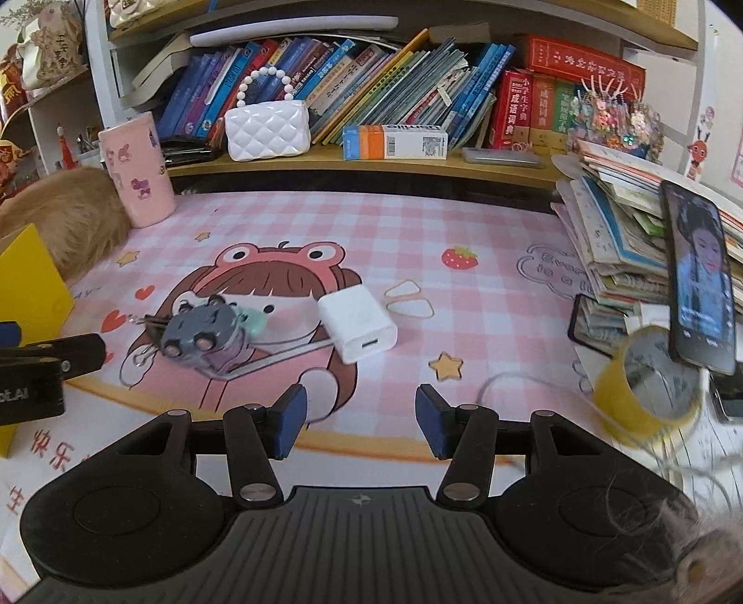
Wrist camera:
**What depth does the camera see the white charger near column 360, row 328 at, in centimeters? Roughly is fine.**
Approx. 24 cm.

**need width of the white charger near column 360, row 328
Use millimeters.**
Approx. 43 mm.

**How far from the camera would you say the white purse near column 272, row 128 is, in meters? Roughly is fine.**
Approx. 0.44 m.

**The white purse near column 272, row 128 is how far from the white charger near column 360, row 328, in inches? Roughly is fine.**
Approx. 14 in.

